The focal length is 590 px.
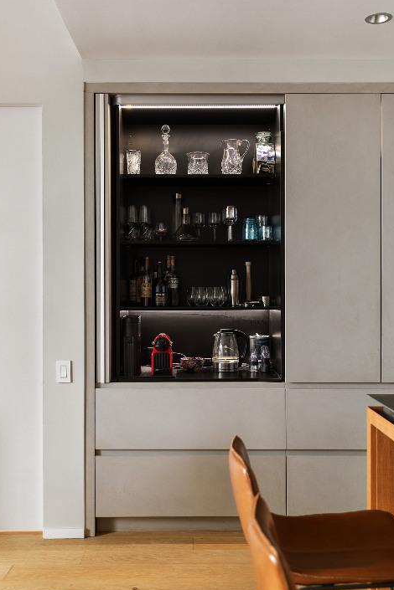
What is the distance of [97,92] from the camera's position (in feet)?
10.2

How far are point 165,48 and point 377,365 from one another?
6.44 ft

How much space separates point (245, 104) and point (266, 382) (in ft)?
4.90

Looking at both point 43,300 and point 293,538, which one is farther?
point 43,300

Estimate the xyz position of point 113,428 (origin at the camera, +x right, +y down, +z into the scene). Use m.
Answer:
(-0.44, 0.70, 3.12)

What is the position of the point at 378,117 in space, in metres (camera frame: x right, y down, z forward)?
(0.96, -0.94, 3.12)

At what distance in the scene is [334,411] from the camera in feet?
10.2

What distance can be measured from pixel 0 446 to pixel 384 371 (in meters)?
2.09

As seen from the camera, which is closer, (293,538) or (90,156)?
(293,538)

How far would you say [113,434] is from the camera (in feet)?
10.2

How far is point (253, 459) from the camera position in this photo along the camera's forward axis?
3093 mm

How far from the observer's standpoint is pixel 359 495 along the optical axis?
3.08m

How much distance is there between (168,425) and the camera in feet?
10.2

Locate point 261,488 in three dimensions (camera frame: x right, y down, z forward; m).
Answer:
(0.34, 1.01, 3.09)

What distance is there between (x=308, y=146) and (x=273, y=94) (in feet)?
1.10

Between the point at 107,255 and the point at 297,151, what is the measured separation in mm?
1139

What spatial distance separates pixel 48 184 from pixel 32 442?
1.39 metres

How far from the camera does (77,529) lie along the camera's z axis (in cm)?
310

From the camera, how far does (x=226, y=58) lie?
10.2ft

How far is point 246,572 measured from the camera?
2.72 metres
